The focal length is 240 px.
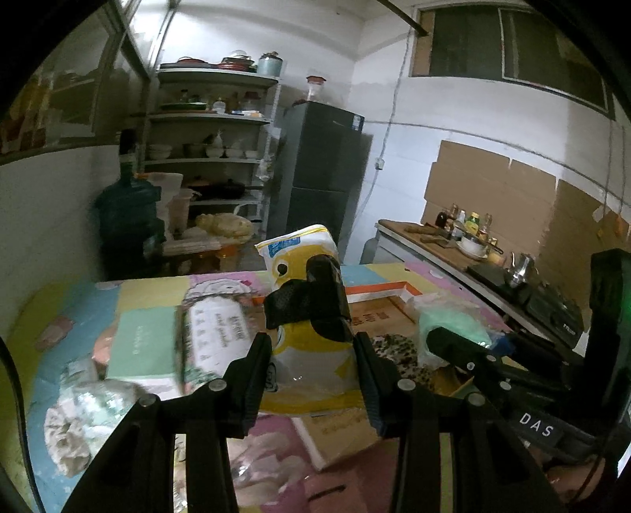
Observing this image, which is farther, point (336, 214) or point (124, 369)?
point (336, 214)

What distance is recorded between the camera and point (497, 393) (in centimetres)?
8.0

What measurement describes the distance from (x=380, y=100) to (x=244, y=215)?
166.5 centimetres

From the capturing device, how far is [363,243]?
2.268 metres

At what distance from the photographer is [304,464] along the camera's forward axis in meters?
0.157

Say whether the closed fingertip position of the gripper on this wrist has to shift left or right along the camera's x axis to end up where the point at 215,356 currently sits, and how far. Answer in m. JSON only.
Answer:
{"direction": "left", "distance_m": 0.085}

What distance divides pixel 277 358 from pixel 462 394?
0.282 metres

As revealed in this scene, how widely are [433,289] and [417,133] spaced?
1.611 meters

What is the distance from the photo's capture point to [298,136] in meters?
1.652

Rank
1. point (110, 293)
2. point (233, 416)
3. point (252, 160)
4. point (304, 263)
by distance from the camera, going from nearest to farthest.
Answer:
point (233, 416) → point (304, 263) → point (110, 293) → point (252, 160)

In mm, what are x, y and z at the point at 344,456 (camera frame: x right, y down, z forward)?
(27, 156, 165)

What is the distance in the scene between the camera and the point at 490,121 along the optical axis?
1.003m

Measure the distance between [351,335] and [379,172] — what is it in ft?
7.049

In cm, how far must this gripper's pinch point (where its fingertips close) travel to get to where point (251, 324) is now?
12.8

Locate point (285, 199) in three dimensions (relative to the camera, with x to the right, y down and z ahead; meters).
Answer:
(-0.231, -0.631, 1.934)

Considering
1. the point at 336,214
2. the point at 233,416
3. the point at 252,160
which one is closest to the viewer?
the point at 233,416

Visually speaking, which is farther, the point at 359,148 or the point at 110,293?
the point at 359,148

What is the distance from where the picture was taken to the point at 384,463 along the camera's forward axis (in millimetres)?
168

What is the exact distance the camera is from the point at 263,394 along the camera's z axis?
0.332 ft

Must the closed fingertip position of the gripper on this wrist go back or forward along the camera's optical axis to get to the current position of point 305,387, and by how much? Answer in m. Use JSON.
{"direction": "back", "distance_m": 0.031}

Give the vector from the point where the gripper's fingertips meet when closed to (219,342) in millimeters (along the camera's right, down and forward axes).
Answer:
(-86, 27, 73)

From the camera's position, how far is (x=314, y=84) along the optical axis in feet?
5.592

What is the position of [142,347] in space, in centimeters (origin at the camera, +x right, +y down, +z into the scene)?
(-14.8, 6.3, 16.5)

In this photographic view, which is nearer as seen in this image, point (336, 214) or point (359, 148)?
point (359, 148)

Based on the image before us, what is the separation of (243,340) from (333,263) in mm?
130

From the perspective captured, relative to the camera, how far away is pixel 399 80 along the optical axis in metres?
1.509

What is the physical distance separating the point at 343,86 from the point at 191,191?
2006mm
